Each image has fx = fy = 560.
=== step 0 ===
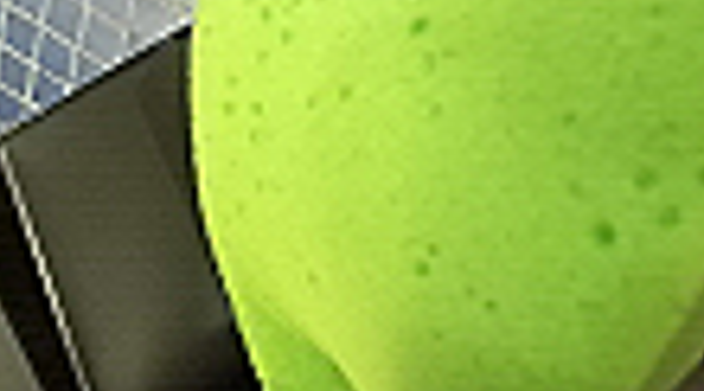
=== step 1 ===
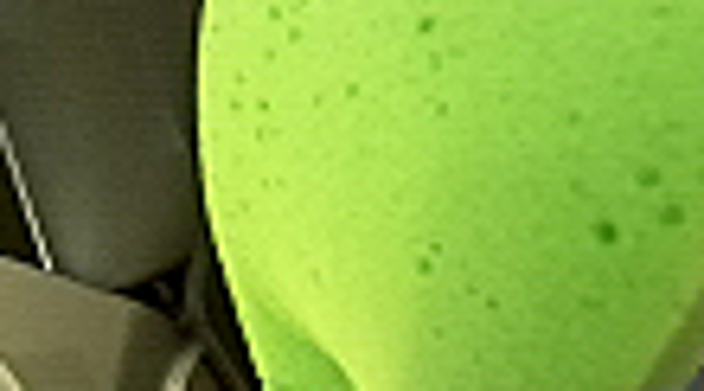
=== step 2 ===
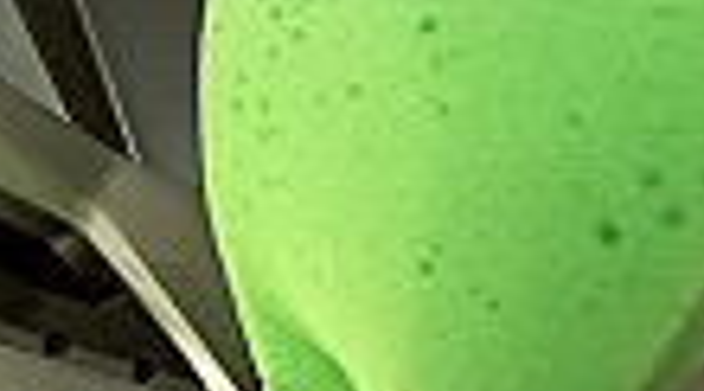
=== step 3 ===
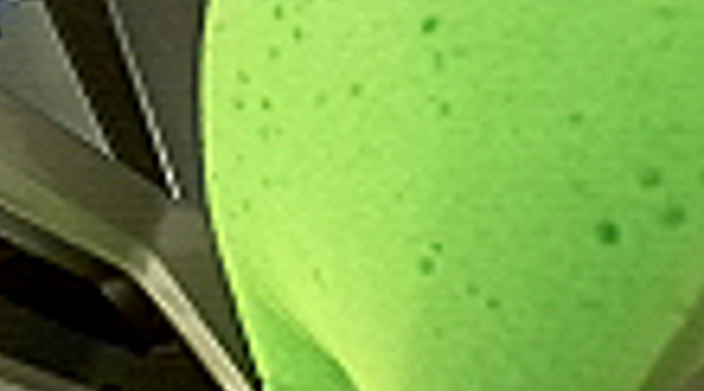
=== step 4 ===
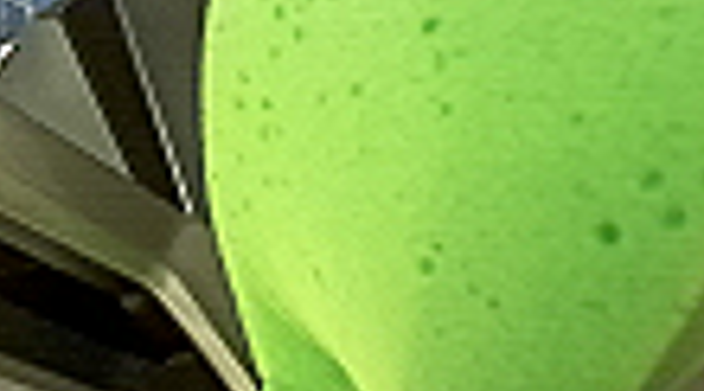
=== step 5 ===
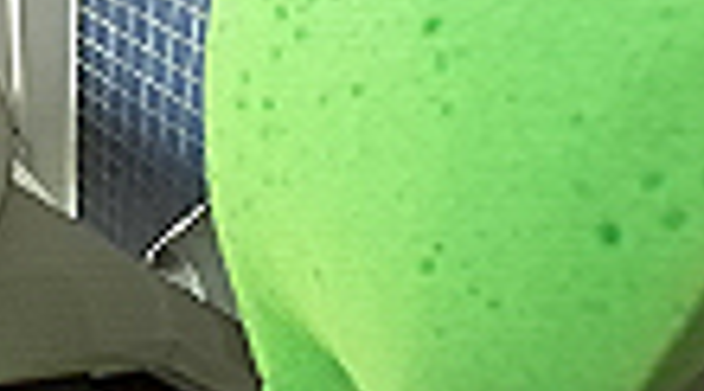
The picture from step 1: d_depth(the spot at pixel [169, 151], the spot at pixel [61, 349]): 105 millimetres
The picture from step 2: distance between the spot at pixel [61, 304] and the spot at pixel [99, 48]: 257 millimetres
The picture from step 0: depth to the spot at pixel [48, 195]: 411 millimetres
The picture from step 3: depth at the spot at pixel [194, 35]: 348 millimetres
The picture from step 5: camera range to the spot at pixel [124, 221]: 1168 millimetres
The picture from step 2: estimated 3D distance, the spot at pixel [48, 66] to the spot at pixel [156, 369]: 260 millimetres
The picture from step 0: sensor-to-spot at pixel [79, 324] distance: 422 millimetres
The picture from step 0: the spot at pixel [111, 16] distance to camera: 608 millimetres
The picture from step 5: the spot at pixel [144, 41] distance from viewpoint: 938 millimetres
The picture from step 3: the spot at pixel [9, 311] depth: 170 millimetres
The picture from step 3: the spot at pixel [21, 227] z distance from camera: 172 millimetres
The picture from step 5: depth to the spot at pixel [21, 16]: 952 millimetres
